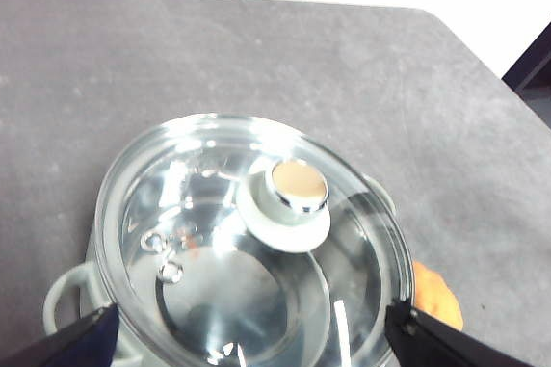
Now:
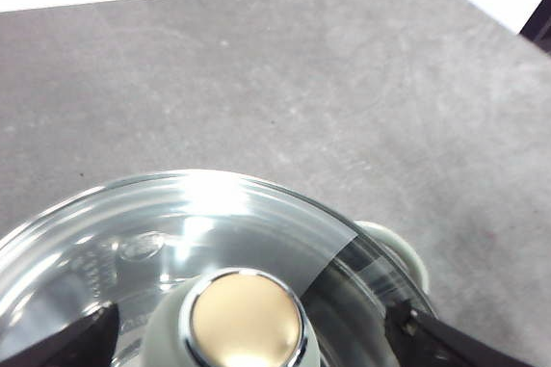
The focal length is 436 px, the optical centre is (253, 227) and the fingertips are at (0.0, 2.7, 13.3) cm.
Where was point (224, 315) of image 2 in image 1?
[289, 181]
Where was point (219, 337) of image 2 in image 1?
[286, 189]
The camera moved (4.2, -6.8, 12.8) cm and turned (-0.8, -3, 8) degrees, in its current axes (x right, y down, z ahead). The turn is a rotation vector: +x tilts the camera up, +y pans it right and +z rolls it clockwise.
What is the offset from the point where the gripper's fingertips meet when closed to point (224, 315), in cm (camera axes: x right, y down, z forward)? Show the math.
In image 1: (289, 181)
Lens distortion: small
With the camera's turn undone = (289, 181) rotated by (0.8, 3, -8) degrees = (305, 168)
Parallax in y = 168 - 315 = -147 px
Pixels from centre = 168 - 227 = -59 px
Depth = (focal length * move down - pixels from centre * move ahead) / parallax = (436 * (-6.8) - (-59) * 12.8) / (-147) = (-2964.8 - (-755.2)) / (-147) = -2209.6 / (-147) = 15.0 cm
Right of the camera = (x - centre x) * depth / focal length = (224 - 253) * 15.0 / 436 = -1.0 cm
Down from the camera = (y - centre y) * depth / focal length = (315 - 227) * 15.0 / 436 = 3.0 cm
Offset = (right, down, depth) - fingertips = (-1.0, 3.0, 15.0) - (0.0, 2.7, 13.3) = (-1.0, 0.3, 1.7) cm
Between the fingers? maybe
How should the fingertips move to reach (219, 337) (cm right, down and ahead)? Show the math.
In image 1: (286, 189)
Lens distortion: small
With the camera's turn undone = (286, 189) rotated by (0.8, 3, -8) degrees = (303, 177)
Parallax in y = 177 - 337 = -160 px
Pixels from centre = 177 - 227 = -50 px
Depth = (focal length * move down - pixels from centre * move ahead) / parallax = (436 * (-6.8) - (-50) * 12.8) / (-160) = (-2964.8 - (-640)) / (-160) = -2324.8 / (-160) = 14.5 cm
Right of the camera = (x - centre x) * depth / focal length = (219 - 253) * 14.5 / 436 = -1.1 cm
Down from the camera = (y - centre y) * depth / focal length = (337 - 227) * 14.5 / 436 = 3.7 cm
Offset = (right, down, depth) - fingertips = (-1.1, 3.7, 14.5) - (0.0, 2.7, 13.3) = (-1.1, 1.0, 1.2) cm
Between the fingers? maybe
